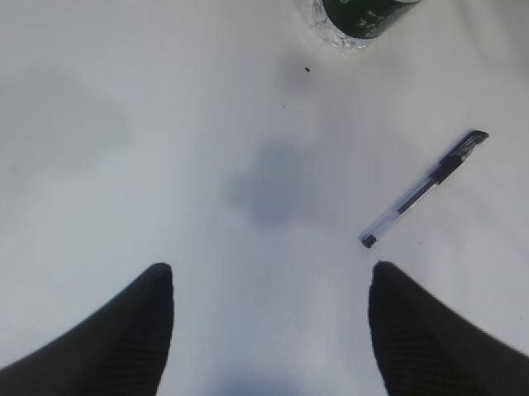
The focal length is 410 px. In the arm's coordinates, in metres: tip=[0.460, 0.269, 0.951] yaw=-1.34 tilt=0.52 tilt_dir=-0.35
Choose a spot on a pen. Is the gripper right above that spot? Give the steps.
Pen: at (474, 138)
Where the gripper would land: (195, 242)
Gap right in the picture ≈ 0.238 m
Gap up in the picture ≈ 0.087 m
Picture right, in the arm's axes = (cos(yaw), sin(yaw)) = (cos(-1.34), sin(-1.34)) = (0.229, -0.973)
Picture up, in the arm's axes = (-sin(yaw), cos(yaw)) = (0.973, 0.229)
Move = gap right × picture right + gap up × picture up = 0.238 × (0.229, -0.973) + 0.087 × (0.973, 0.229) = (0.139, -0.212) m
Target = tip + move = (0.460, 0.269) + (0.139, -0.212) = (0.599, 0.057) m
Distance to move = √(0.139² + (-0.212)²) = 0.254 m
Lined up (within 0.02 m)? 0.254 ≥ 0.02, so no
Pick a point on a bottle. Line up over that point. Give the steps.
Bottle: at (345, 24)
Where the gripper would land: (195, 242)
Gap right in the picture ≈ 0.099 m
Gap up in the picture ≈ 0.155 m
Picture right, in the arm's axes = (cos(yaw), sin(yaw)) = (cos(-1.34), sin(-1.34)) = (0.229, -0.973)
Picture up, in the arm's axes = (-sin(yaw), cos(yaw)) = (0.973, 0.229)
Move = gap right × picture right + gap up × picture up = 0.099 × (0.229, -0.973) + 0.155 × (0.973, 0.229) = (0.173, -0.061) m
Target = tip + move = (0.460, 0.269) + (0.173, -0.061) = (0.633, 0.208) m
Distance to move = √(0.173² + (-0.061)²) = 0.183 m
Lined up before moving (within 0.02 m)? 0.183 ≥ 0.02, so no
